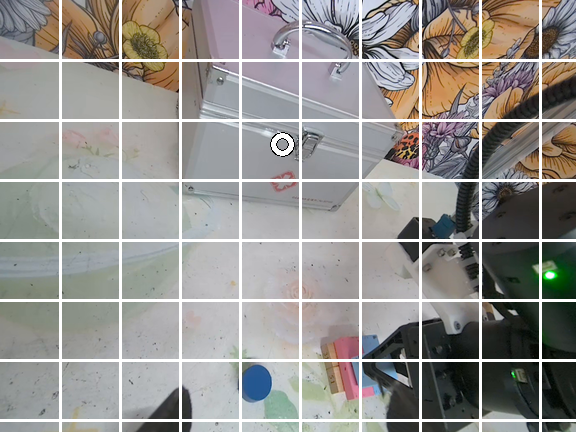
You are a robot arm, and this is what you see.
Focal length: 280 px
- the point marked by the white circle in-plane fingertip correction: Left 6 millimetres, up 36 millimetres
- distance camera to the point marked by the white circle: 331 millimetres
